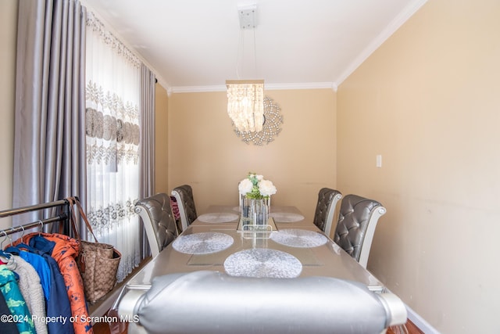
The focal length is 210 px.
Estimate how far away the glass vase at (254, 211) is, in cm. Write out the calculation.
Edges: (254, 198), (254, 226)
Actual size ≈ 22.6 cm
Apparent size = 226 - 198 = 28 px
Depth = focal length × actual size / apparent size = 210 × 22.6 / 28 = 169.5 cm
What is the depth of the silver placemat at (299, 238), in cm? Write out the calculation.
Edges: (269, 236), (328, 241)
Actual size ≈ 39.0 cm
Apparent size = √((328 - 269)² + (241 - 236)²) = 59 px
Depth = focal length × actual size / apparent size = 210 × 39.0 / 59 = 138.8 cm
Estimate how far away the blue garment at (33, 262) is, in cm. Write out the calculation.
Edges: (7, 248), (49, 298)
Actual size ≈ 28.1 cm
Apparent size = √((49 - 7)² + (298 - 248)²) = 65 px
Depth = focal length × actual size / apparent size = 210 × 28.1 / 65 = 90.8 cm
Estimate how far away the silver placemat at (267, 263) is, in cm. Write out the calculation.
Edges: (223, 262), (302, 264)
Actual size ≈ 37.2 cm
Apparent size = √((302 - 223)² + (264 - 262)²) = 79 px
Depth = focal length × actual size / apparent size = 210 × 37.2 / 79 = 98.9 cm
